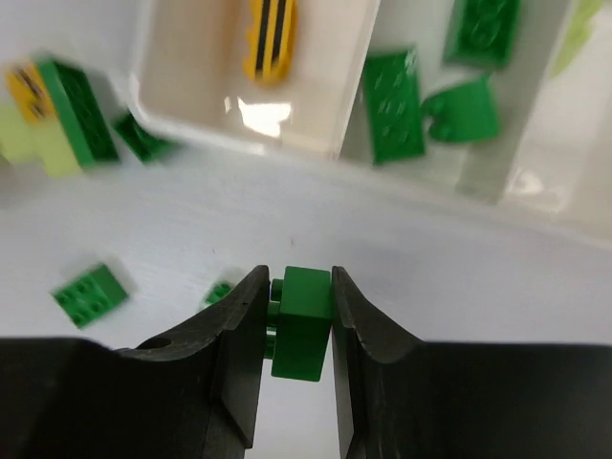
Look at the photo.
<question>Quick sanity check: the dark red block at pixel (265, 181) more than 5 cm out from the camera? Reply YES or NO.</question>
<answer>No dark red block in view, so I can't say.</answer>
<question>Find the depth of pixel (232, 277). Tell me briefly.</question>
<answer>26.3 cm, roughly.</answer>
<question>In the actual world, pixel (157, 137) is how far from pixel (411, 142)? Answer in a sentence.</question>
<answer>It comes to 15.4 cm.</answer>
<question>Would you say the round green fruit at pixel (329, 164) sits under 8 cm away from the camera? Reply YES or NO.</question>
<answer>This image doesn't seem to have a round green fruit in it.</answer>
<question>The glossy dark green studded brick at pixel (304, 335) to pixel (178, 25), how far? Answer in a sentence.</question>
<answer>I get 14.2 cm.</answer>
